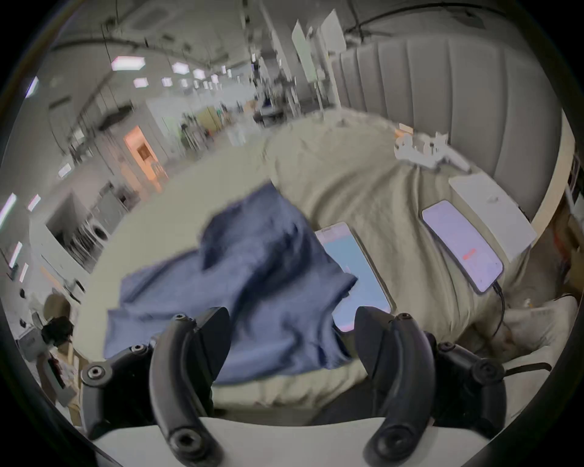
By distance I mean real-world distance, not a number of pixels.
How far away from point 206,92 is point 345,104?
660.1 centimetres

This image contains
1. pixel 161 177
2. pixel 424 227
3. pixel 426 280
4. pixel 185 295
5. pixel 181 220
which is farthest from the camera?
pixel 161 177

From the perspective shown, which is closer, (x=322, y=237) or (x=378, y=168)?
(x=322, y=237)

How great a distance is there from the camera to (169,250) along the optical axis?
40.1cm

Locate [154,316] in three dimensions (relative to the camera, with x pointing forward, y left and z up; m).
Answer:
(0.259, 0.289, -0.173)

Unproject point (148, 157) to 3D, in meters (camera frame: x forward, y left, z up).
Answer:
(4.857, 5.704, 3.038)

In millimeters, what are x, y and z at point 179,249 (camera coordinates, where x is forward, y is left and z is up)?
(386, 291, -41)

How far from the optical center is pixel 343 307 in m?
0.187

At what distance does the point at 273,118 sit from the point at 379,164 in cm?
386.4

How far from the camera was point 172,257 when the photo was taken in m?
0.365

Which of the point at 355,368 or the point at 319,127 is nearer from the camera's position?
the point at 355,368

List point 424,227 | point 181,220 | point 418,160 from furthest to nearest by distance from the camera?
point 181,220 > point 418,160 > point 424,227

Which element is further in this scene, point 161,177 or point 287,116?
point 161,177

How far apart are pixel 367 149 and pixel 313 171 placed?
6.49 inches

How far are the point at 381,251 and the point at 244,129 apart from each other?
4.996 meters

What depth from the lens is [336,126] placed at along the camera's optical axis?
0.574 meters

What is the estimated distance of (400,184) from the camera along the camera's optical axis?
0.924ft

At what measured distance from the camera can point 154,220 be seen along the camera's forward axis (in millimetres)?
610

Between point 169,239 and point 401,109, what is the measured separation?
2.911ft

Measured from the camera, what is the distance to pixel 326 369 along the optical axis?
0.150m

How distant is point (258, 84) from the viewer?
2.770 m

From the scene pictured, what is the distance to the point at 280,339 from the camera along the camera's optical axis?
0.179 m

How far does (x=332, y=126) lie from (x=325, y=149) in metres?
0.217
